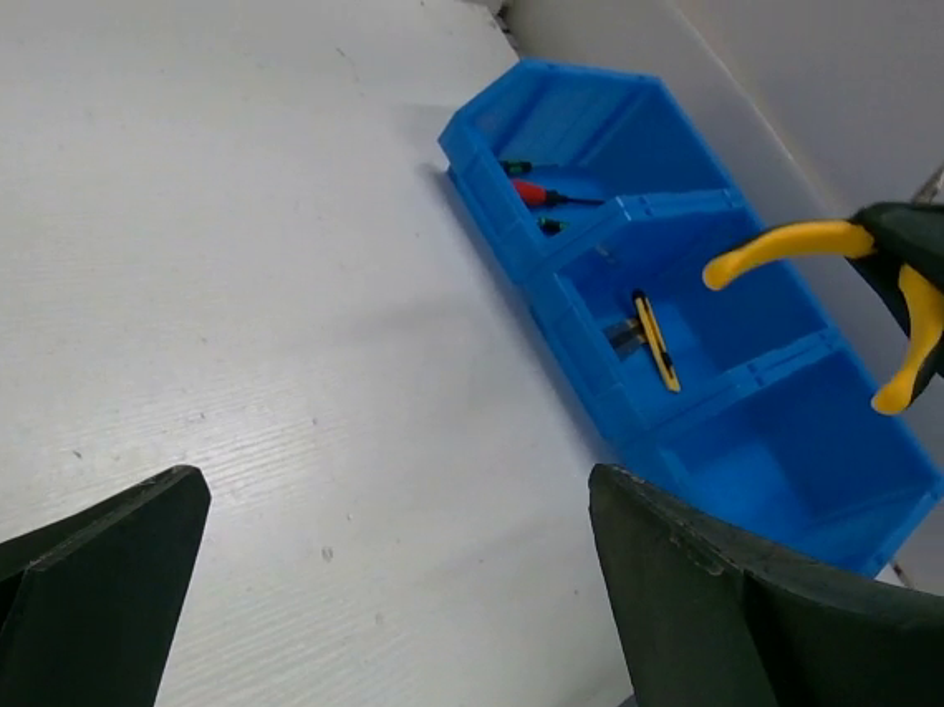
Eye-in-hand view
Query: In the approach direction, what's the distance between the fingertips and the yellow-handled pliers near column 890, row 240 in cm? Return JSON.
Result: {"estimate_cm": 15.7}
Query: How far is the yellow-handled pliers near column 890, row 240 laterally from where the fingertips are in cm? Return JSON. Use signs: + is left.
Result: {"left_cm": -21.9}
